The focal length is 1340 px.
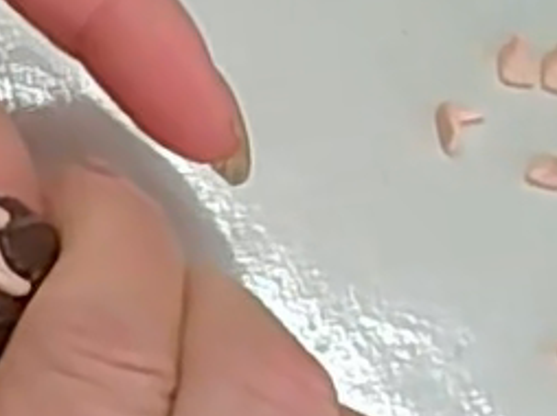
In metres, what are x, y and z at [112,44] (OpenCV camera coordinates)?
(-0.021, -0.021, 0.174)

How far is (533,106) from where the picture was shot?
21.9cm

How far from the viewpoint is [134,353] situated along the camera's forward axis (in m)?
0.152

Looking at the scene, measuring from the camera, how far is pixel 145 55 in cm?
17.4

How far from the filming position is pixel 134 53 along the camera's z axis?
0.571 feet

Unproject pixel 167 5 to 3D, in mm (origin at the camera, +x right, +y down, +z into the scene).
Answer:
(-14, -26, 176)

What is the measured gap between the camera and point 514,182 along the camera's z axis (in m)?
0.214

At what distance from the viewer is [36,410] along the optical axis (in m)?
0.146

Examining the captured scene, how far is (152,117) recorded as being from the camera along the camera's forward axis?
0.584 feet

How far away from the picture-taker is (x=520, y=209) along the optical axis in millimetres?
213

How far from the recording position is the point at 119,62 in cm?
17.5
